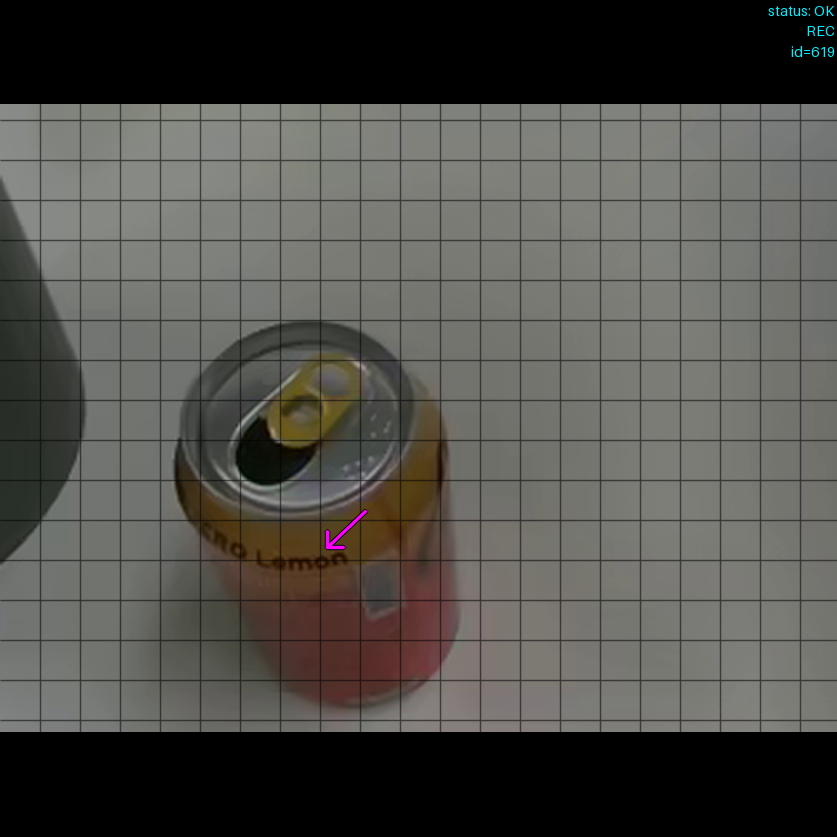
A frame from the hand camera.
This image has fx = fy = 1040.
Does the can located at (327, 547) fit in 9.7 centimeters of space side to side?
yes
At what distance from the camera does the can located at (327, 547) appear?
roughly 23.8 centimeters
